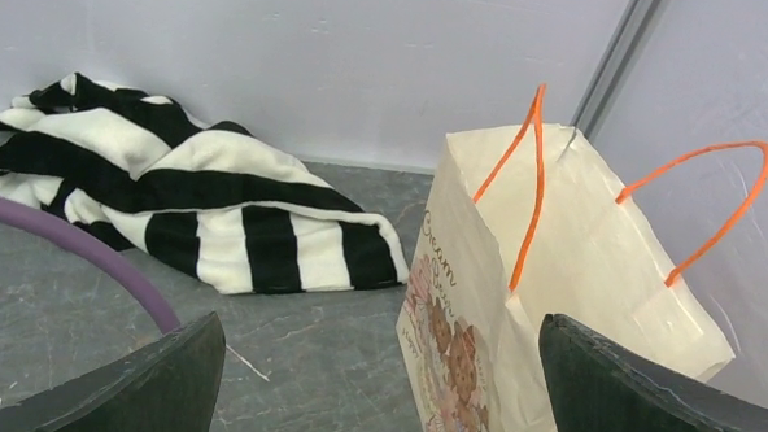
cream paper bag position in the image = (564, 300)
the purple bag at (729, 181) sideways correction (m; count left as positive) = Not in view
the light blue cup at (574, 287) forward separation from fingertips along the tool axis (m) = Can't see any light blue cup
